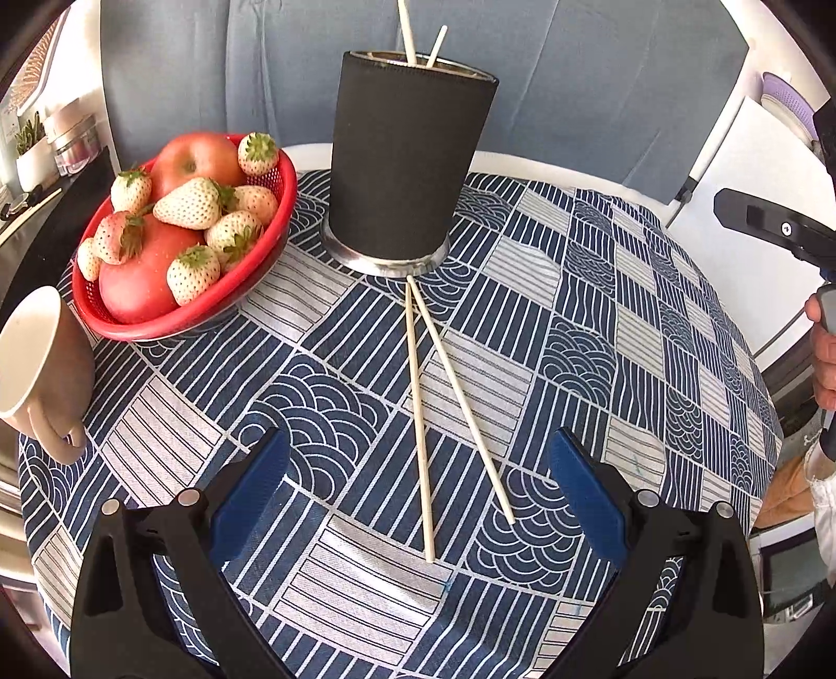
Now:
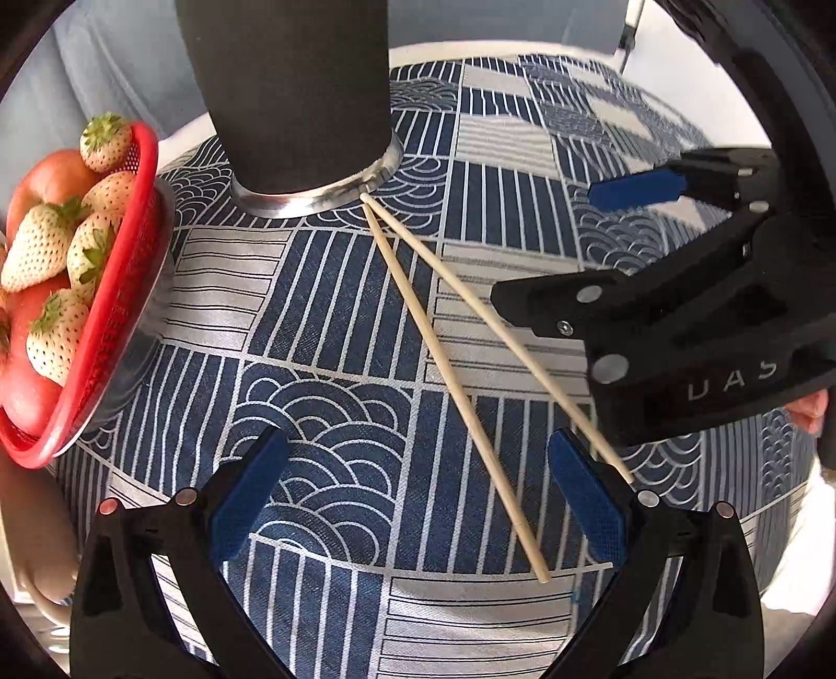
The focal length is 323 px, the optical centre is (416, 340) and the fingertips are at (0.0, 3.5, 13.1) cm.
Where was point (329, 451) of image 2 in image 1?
[328, 422]
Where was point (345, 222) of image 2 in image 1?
[390, 290]
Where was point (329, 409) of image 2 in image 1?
[339, 399]
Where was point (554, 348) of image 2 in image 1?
[492, 420]
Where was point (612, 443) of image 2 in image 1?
[507, 493]
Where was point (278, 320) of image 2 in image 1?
[326, 334]
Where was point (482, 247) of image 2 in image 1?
[471, 341]
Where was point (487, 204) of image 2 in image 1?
[488, 313]
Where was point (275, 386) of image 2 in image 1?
[310, 372]
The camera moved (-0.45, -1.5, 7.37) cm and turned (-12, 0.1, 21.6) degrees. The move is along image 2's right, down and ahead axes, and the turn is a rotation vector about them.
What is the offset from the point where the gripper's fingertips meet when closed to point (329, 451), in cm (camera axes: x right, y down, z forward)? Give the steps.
Same point in image 1: (328, 422)
Lens distortion: small
Corrected for the turn = (328, 422) rotated by (12, -0.1, -21.6) degrees = (354, 380)
Parallax in y = 380 - 451 = -71 px
Pixels from centre = 380 - 340 = 40 px
Depth = (focal length · move down - pixels from centre · move ahead) / parallax = (323 · (-1.5) - 40 · 7.37) / (-71) = (-484.5 - 294.8) / (-71) = -779.3 / (-71) = 11.0 cm
Right of the camera ≈ -3.2 cm
Down from the camera ≈ 4.1 cm
Offset = (right, down, depth) - fingertips = (-3.2, 4.1, 11.0) - (0.0, 3.5, 13.1) = (-3.2, 0.6, -2.1) cm
Between the fingers? maybe
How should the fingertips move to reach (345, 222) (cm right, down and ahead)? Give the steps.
Same point in image 1: (390, 290)
Lens distortion: too large to triangulate
Depth by eye ≈ 15.6 cm
Right of the camera ≈ -3.7 cm
Down from the camera ≈ -6.1 cm
Offset = (right, down, depth) - fingertips = (-3.7, -6.1, 15.6) - (0.0, 3.5, 13.1) = (-3.7, -9.6, 2.5) cm
Between the fingers? no
